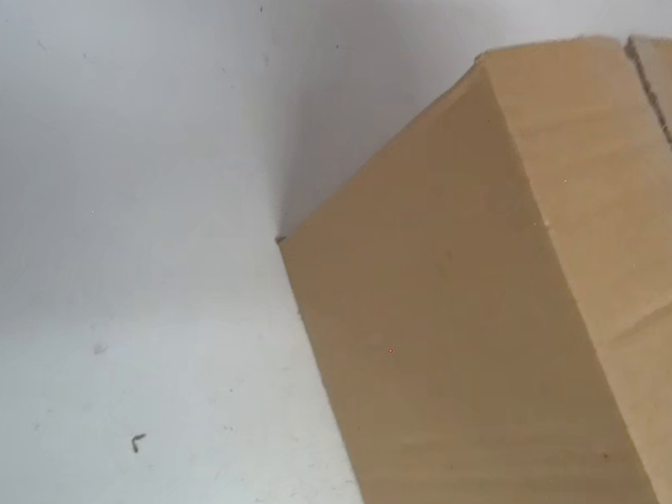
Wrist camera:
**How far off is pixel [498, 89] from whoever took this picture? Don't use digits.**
six inches

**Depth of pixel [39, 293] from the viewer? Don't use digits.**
ten inches

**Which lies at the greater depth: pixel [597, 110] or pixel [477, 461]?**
pixel [477, 461]

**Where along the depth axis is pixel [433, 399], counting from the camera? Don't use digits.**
eight inches

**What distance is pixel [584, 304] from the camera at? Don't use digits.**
six inches

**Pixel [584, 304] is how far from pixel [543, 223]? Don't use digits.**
one inch

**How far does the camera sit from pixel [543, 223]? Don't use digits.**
six inches

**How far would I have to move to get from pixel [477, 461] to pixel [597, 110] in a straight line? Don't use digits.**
five inches

